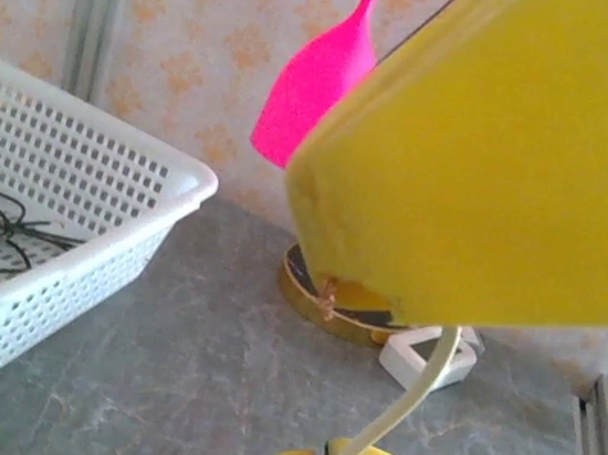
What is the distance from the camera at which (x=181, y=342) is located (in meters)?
0.454

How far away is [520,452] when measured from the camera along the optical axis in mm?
483

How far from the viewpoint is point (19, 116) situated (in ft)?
1.700

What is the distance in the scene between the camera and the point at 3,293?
0.276 meters

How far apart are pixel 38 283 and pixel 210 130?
489 mm

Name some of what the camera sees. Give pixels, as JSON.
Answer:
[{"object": "white cable", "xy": [402, 403]}]

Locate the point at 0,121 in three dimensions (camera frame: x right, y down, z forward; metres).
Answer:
(-0.260, -0.091, 0.526)

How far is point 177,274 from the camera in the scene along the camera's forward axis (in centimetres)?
53.5

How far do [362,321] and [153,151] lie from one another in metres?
0.230

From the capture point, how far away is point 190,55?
740 mm

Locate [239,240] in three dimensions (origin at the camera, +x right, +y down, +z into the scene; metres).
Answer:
(-0.067, 0.014, 0.630)

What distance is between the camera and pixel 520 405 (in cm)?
54.5

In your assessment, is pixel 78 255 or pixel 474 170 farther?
pixel 78 255

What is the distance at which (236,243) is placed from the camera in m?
0.621

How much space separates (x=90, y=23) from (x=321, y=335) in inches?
19.28

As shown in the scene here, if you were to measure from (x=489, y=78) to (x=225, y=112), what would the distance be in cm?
72.1

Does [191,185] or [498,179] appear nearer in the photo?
[498,179]

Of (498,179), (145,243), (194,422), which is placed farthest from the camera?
(145,243)
